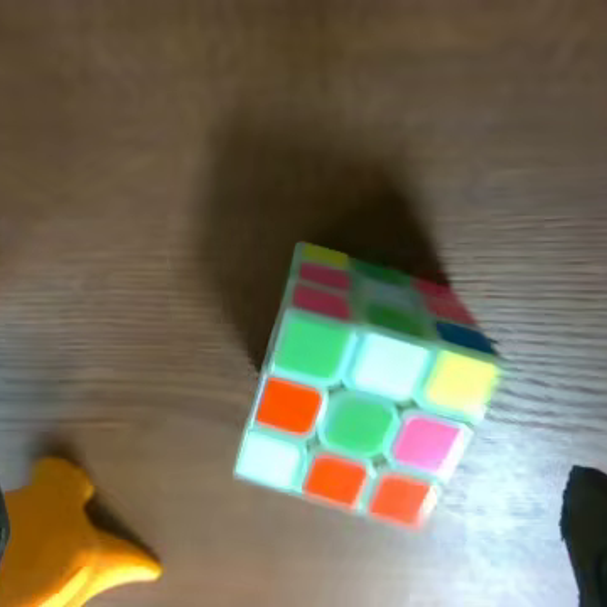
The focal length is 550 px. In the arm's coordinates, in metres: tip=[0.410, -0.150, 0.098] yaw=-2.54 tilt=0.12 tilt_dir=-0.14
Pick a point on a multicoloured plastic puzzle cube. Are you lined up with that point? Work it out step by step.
Multicoloured plastic puzzle cube: pixel (381, 370)
Where the gripper would land: (286, 376)
Offset right in the image ~ 0.024 m
Offset up in the image ~ 0.003 m
Image right, in the arm's axes = (cos(yaw), sin(yaw)) = (cos(-2.54), sin(-2.54)) = (-0.824, -0.566)
Image up, in the arm's axes = (-sin(yaw), cos(yaw)) = (0.566, -0.824)
Move = offset right * image right + offset up * image up = 0.024 * (-0.824, -0.566) + 0.003 * (0.566, -0.824) = (-0.018, -0.016) m
Goal = tip + move = (0.410, -0.150) + (-0.018, -0.016) = (0.392, -0.166) m
Distance to move = sqrt((-0.018)**2 + (-0.016)**2) = 0.024 m
Lined up (within 0.02 m)? 0.024 >= 0.02, so no
